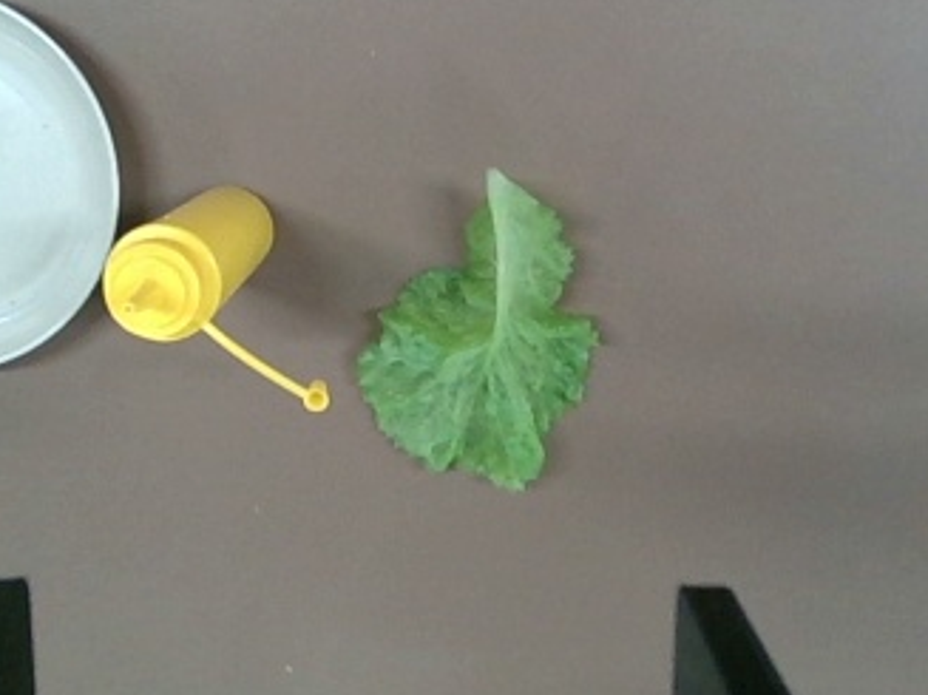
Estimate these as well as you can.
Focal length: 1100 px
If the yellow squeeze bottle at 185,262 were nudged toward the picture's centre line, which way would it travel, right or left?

Right.

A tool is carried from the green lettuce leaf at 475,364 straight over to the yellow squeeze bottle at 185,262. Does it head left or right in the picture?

Left.

